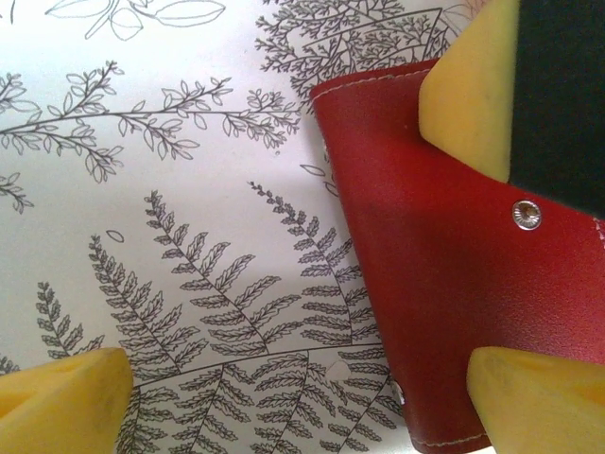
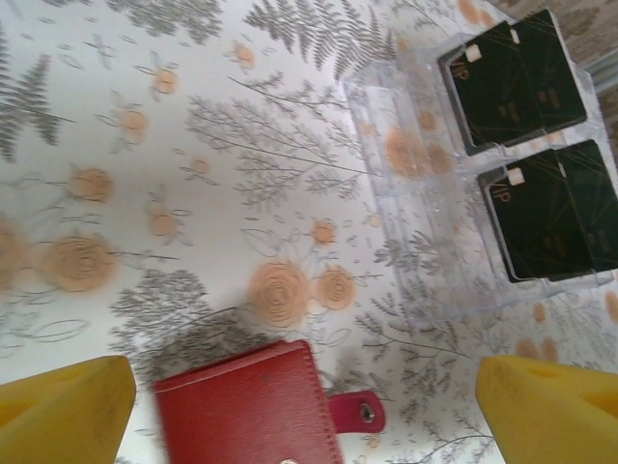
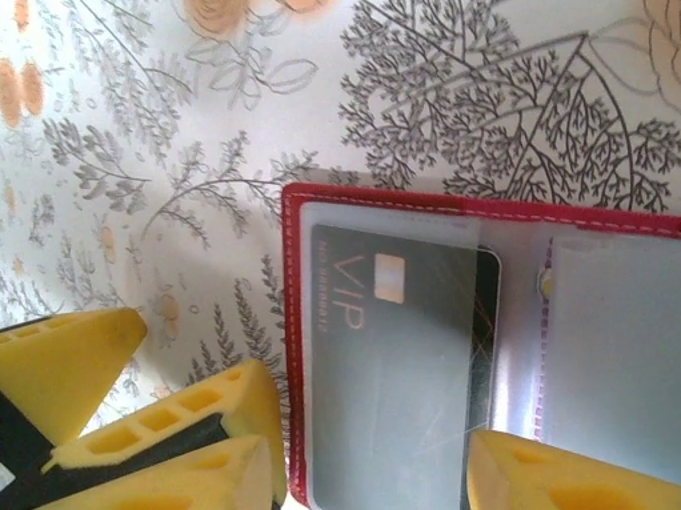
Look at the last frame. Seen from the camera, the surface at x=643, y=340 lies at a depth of 10 cm.
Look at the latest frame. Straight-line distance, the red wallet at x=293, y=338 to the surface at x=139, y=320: 10 cm.
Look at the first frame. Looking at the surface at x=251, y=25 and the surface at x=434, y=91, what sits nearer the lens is the surface at x=434, y=91.
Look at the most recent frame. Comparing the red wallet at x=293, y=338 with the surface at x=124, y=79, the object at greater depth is the surface at x=124, y=79.
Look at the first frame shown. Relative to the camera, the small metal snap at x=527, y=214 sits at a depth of 10 cm.
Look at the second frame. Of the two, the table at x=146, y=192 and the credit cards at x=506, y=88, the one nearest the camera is the table.
